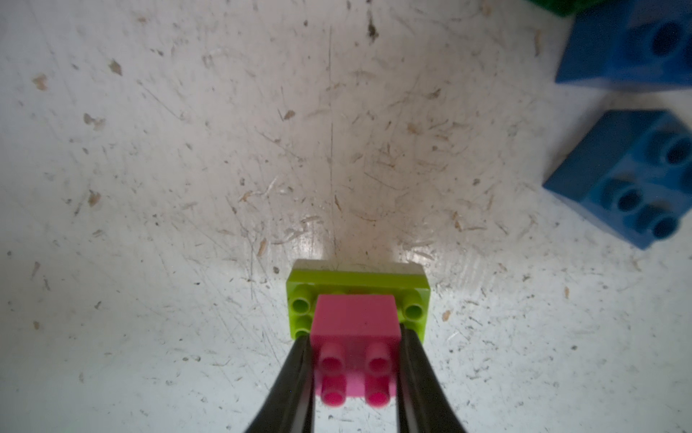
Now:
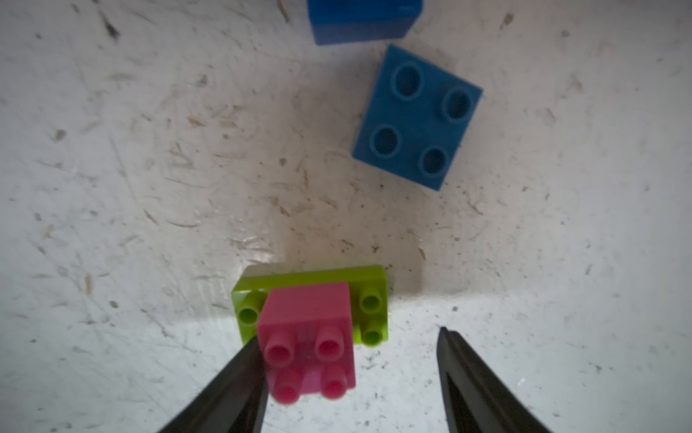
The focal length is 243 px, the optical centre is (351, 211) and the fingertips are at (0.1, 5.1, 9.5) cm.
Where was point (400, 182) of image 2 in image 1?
[576, 225]
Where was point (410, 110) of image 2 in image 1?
[662, 177]
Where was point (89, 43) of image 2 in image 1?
[348, 39]
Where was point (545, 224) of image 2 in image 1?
out of view
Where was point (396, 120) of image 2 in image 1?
[646, 183]
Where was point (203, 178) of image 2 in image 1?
[398, 181]
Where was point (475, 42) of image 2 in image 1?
out of view
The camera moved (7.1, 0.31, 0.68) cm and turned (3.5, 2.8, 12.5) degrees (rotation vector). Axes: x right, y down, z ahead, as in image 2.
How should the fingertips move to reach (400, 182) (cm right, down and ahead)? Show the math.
Same point in image 1: (576, 225)
Lens distortion: small
With the camera's turn undone = (576, 225) rotated by (-3.5, -2.8, -12.5) degrees = (554, 193)
Shift in x = 554 - 400 = 154 px
Pixels from centre = 554 - 351 = 203 px
Depth = (focal length × move right - pixels from centre × move ahead) / shift = (243 × 7.1 - 203 × 0.68) / 154 = (1725.3 - 138.04) / 154 = 1587.26 / 154 = 10.3 cm
Right of the camera = (x - centre x) × depth / focal length = (400 - 351) × 10.3 / 243 = 2.1 cm
Down from the camera = (y - centre y) × depth / focal length = (182 - 211) × 10.3 / 243 = -1.2 cm
Offset = (right, down, depth) - fingertips = (2.1, -1.2, 10.3) - (0.1, 5.1, 9.5) = (2.0, -6.3, 0.8) cm
Would closing now pinch that exact spot? no
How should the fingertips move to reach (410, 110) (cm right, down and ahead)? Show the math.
Same point in image 1: (662, 177)
Lens distortion: small
With the camera's turn undone = (662, 177) rotated by (-3.5, -2.8, -12.5) degrees = (617, 133)
Shift in x = 617 - 410 = 207 px
Pixels from centre = 617 - 351 = 266 px
Depth = (focal length × move right - pixels from centre × move ahead) / shift = (243 × 7.1 - 266 × 0.68) / 207 = (1725.3 - 180.88) / 207 = 1544.42 / 207 = 7.5 cm
Right of the camera ≈ 1.8 cm
Down from the camera ≈ -2.9 cm
Offset = (right, down, depth) - fingertips = (1.8, -2.9, 7.5) - (0.1, 5.1, 9.5) = (1.7, -8.0, -2.0) cm
Would closing now pinch that exact spot? no
